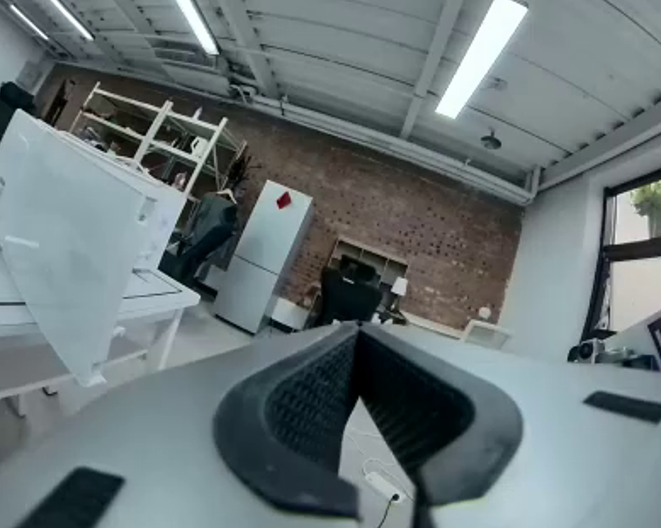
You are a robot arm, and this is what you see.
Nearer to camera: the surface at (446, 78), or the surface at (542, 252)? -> The surface at (446, 78).
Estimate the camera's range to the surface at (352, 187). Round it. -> Roughly 3.0 metres.
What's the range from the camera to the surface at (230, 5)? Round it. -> Estimated at 1.5 metres.
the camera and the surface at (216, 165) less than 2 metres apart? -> no
